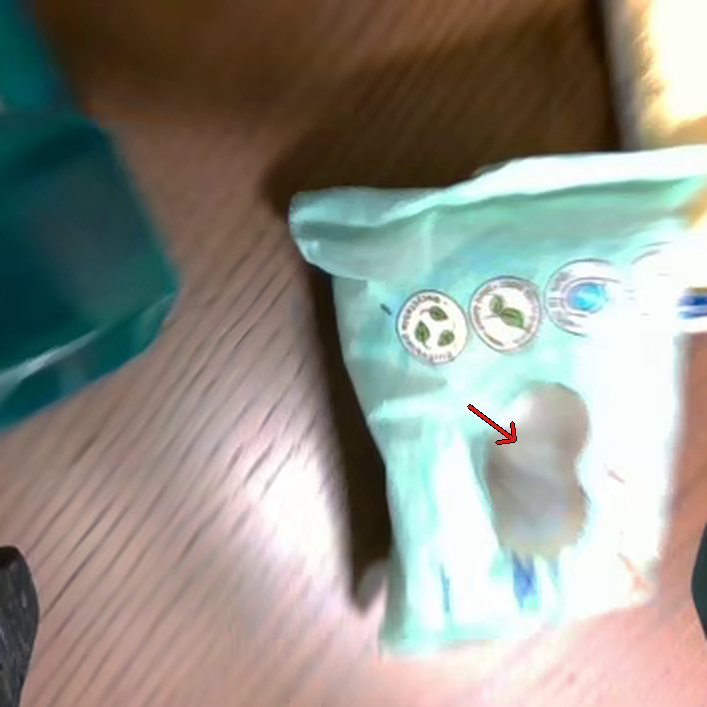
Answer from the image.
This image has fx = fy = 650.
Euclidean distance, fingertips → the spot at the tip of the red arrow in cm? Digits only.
5.8
